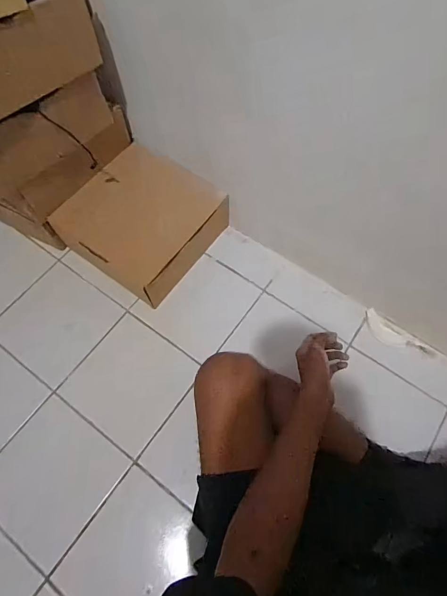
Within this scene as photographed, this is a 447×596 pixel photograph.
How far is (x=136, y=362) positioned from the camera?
698mm

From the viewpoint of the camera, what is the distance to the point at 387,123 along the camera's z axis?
1.882ft

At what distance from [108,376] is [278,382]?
1.081 ft

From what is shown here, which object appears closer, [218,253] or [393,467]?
[393,467]

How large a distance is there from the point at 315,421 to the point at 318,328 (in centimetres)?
23.1

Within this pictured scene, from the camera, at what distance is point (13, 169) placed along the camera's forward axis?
59.9cm

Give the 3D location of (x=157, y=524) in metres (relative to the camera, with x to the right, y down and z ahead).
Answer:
(-0.111, 0.378, 0.601)

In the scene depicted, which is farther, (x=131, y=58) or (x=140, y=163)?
(x=140, y=163)

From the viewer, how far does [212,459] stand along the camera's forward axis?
539 millimetres

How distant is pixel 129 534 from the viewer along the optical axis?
591 mm

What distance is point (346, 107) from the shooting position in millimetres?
579

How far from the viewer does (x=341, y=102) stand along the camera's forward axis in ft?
1.905

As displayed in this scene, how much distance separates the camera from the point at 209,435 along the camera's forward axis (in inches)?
21.79

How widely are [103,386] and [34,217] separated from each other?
0.350 meters

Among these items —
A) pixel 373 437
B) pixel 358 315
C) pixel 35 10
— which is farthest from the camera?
pixel 358 315

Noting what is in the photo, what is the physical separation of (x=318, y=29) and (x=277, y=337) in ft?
1.670

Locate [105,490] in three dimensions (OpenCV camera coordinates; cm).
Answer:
(-20.0, 32.7, 61.1)

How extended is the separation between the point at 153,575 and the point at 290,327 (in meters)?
0.474

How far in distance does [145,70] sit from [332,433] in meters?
0.712

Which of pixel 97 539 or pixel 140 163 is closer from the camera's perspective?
pixel 97 539

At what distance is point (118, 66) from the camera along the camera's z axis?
2.158 feet

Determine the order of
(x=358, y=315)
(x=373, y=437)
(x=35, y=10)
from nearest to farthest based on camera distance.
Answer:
1. (x=35, y=10)
2. (x=373, y=437)
3. (x=358, y=315)

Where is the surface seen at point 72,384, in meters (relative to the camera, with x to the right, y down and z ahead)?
(-0.283, 0.161, 0.673)
